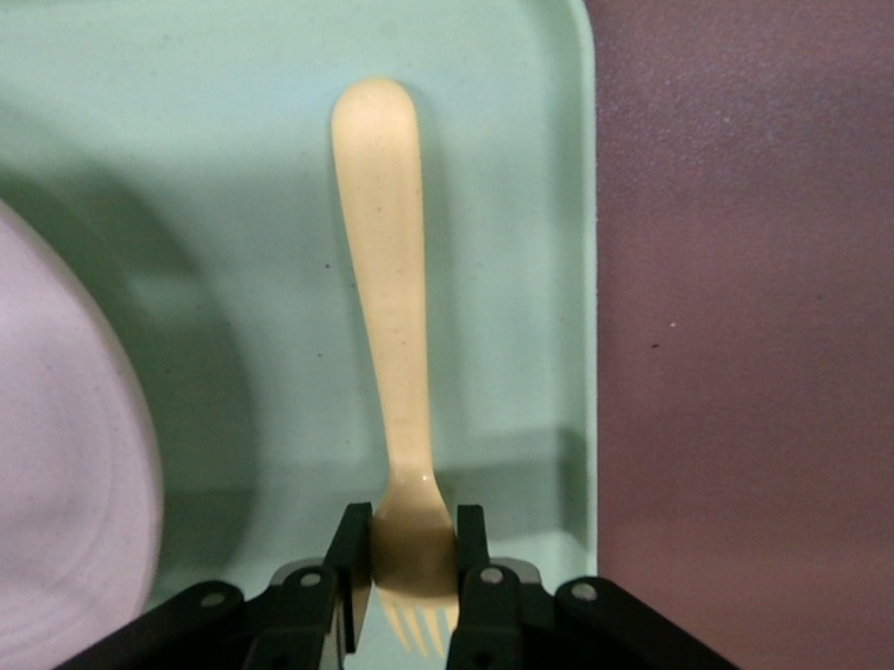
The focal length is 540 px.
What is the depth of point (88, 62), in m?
0.131
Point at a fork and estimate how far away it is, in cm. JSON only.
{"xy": [384, 279], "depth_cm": 13.4}
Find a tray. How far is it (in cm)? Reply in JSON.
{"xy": [517, 210], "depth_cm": 14.1}
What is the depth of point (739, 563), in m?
0.181
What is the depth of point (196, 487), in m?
0.165
